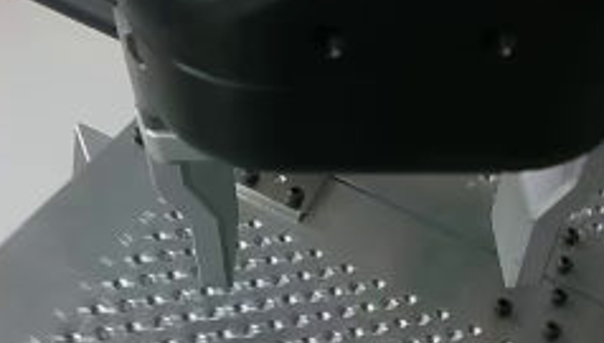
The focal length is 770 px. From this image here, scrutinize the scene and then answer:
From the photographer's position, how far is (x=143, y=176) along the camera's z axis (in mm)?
454

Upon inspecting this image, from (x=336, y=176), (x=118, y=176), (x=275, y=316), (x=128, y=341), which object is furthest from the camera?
(x=336, y=176)

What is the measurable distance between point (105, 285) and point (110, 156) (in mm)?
97

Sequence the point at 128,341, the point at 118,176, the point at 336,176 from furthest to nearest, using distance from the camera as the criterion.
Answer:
the point at 336,176 → the point at 118,176 → the point at 128,341

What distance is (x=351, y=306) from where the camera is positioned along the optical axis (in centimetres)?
41.9

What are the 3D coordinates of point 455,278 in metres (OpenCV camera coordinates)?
(0.092, 0.064, 0.456)

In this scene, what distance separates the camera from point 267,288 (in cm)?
41.3

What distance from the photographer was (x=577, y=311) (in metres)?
0.460

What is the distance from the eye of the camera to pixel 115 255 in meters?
0.405

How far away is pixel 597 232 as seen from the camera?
0.520 metres

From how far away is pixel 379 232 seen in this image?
0.468 m

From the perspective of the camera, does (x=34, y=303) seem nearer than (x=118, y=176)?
Yes

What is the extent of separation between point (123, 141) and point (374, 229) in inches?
6.38

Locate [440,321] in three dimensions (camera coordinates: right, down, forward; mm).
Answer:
(78, 84, 426)

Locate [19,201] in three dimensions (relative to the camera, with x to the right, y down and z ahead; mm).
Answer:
(-492, 54, 1350)

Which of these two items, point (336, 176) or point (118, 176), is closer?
point (118, 176)

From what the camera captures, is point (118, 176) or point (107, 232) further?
point (118, 176)

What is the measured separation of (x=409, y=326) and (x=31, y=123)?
4.076 ft

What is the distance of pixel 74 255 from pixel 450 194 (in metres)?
0.246

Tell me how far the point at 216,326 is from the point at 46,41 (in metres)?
1.448

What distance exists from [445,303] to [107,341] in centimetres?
19.0

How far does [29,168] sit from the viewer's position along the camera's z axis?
4.636 feet

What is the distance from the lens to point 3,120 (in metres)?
1.490
